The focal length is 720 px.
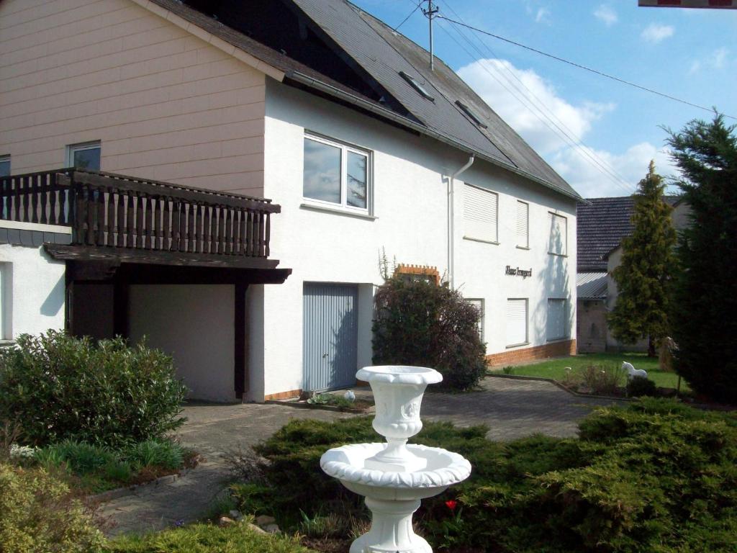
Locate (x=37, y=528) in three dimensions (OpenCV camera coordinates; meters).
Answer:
(-1.76, 1.34, 3.83)

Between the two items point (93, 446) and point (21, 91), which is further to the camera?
point (21, 91)

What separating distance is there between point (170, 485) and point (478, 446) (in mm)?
2872

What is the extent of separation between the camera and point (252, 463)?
6.45m

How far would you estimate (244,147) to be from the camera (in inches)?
470

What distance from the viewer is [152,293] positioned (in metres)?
13.0

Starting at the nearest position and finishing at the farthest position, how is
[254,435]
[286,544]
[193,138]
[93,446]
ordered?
[286,544], [93,446], [254,435], [193,138]

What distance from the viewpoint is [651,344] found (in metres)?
24.8

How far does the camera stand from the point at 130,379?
718 cm

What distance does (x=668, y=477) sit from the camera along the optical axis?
4883 mm

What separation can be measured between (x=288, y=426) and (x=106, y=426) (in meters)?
1.96

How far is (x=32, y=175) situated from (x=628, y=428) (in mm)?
7790

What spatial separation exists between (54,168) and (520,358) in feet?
44.4

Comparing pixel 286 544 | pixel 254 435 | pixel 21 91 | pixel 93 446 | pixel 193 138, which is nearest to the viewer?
pixel 286 544

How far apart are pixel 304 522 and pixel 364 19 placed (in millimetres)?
17899

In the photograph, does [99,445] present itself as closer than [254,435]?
Yes

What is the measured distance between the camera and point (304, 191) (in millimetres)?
12742

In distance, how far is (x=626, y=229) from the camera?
33.0 metres

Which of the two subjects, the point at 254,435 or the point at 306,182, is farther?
the point at 306,182

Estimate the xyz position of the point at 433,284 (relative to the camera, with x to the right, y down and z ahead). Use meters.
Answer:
(1.31, 0.15, 14.46)

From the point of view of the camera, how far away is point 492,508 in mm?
5059

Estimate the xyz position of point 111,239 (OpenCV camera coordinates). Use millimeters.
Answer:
(-3272, -473, 9180)

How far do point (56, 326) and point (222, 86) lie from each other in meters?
5.33
